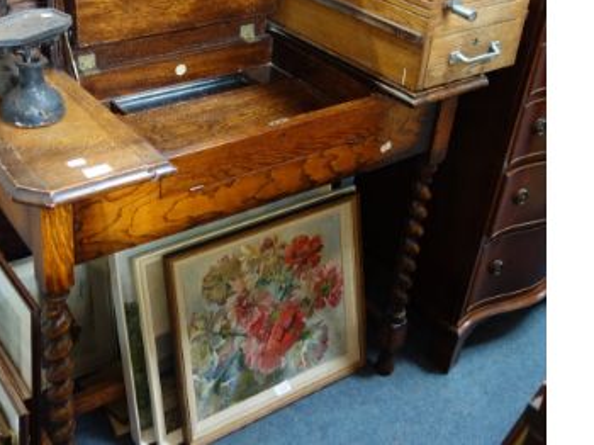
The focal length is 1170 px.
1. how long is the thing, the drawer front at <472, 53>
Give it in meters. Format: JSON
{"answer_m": 0.22}
